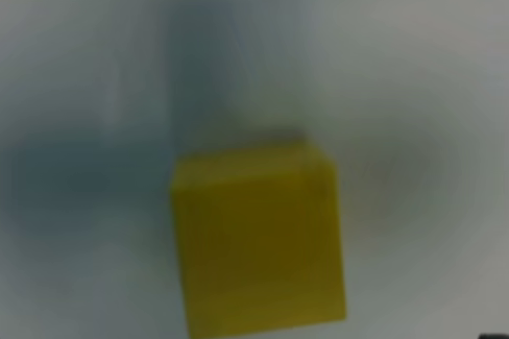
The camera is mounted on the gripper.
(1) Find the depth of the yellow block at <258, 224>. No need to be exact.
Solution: 7 inches
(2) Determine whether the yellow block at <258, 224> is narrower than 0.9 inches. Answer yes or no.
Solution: No
